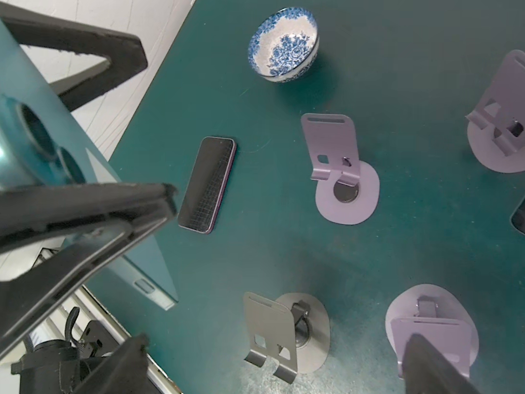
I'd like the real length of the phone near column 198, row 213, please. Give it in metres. 0.148 meters
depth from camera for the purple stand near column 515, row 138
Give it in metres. 0.320 meters
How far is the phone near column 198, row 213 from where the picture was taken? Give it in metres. 0.517 meters
